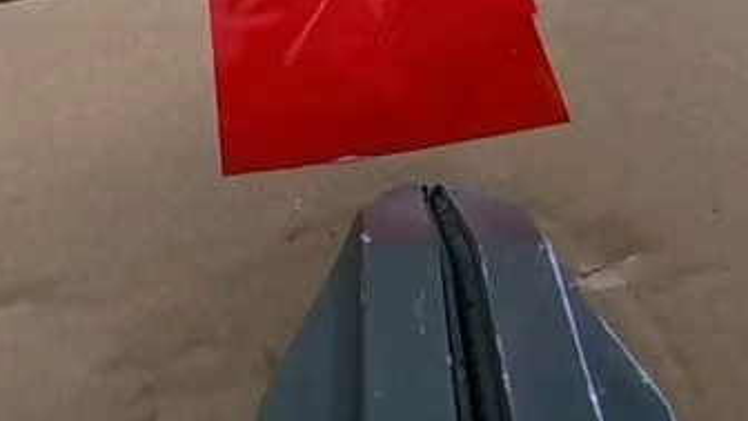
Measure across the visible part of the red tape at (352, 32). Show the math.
Physical size ≈ 4.4 cm
Endpoints: (215, 56), (533, 1)
Apparent size = √((533 − 215)² + (56 − 1)²) = 323 px
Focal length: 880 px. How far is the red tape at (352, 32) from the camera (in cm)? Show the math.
Depth = focal length × physical size ÷ apparent size = 880 × 4.4 ÷ 323 = 12.0 cm
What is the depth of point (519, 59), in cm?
11.7
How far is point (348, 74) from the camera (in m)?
0.117
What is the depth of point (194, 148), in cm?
11.3
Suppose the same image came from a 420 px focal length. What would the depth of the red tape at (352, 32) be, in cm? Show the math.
Depth = focal length × physical size ÷ apparent size = 420 × 4.4 ÷ 323 = 5.7 cm
